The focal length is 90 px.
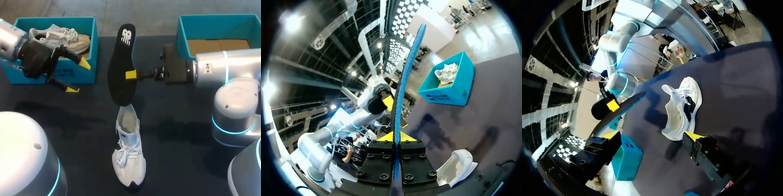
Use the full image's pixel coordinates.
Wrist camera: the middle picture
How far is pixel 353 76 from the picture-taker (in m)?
6.251

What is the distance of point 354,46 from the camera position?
434.0 cm

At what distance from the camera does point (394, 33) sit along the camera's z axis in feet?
18.642

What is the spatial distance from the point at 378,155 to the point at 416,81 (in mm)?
4743

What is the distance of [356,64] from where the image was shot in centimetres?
568.4

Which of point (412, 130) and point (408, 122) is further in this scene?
point (408, 122)

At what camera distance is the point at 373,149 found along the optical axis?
0.230 ft

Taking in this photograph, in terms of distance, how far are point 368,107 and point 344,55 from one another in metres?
5.793

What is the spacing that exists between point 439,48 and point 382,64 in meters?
4.898

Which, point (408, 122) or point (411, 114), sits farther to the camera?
point (411, 114)

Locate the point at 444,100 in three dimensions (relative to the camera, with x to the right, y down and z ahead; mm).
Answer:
(276, 2, 447)

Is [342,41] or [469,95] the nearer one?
[469,95]

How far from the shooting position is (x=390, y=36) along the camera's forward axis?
599.0cm

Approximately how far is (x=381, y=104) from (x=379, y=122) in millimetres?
2571

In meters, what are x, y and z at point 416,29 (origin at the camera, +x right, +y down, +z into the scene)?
(1.239, -4.561, 4.010)

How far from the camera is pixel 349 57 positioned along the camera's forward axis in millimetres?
4659

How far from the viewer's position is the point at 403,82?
3.24 inches

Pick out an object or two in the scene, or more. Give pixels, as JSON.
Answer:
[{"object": "insole", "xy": [401, 82]}]
